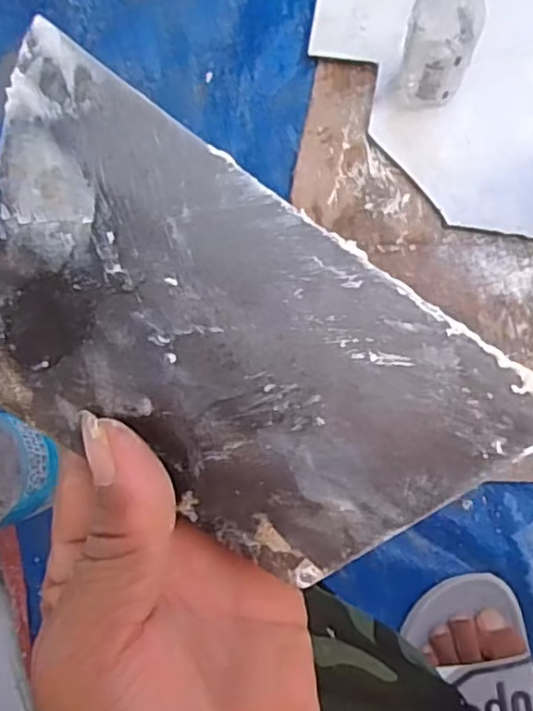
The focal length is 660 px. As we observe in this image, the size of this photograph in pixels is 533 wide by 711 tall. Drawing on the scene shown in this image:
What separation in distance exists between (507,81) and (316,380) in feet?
1.84

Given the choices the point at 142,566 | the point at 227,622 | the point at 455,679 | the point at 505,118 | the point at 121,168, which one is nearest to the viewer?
the point at 121,168

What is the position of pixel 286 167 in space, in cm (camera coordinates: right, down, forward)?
(1.9, -18.3, 64.0)

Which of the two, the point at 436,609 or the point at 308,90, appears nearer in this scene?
the point at 436,609

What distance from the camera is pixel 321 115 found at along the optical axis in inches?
25.08

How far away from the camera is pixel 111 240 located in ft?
0.49

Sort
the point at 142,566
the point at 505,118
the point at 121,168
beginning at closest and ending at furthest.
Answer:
the point at 121,168, the point at 142,566, the point at 505,118

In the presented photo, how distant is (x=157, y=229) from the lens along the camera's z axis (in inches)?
5.80

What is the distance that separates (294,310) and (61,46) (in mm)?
72

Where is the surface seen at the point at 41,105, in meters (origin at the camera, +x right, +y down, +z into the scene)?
(-0.047, -0.053, 0.140)

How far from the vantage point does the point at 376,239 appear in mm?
614

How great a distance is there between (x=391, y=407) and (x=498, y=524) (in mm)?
472

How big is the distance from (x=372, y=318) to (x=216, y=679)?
0.11 metres

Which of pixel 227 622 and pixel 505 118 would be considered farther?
pixel 505 118

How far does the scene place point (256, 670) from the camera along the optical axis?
0.619ft

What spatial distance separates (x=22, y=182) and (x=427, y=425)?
0.11 metres

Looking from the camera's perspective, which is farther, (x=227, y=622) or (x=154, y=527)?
(x=227, y=622)

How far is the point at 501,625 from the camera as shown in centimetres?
54.6

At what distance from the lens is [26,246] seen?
0.15 metres

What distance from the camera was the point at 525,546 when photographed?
1.863 ft

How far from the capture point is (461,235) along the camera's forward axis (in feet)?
1.99

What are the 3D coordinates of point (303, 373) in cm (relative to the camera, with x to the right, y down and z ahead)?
(0.9, 0.4, 15.7)

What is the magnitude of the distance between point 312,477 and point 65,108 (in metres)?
0.10
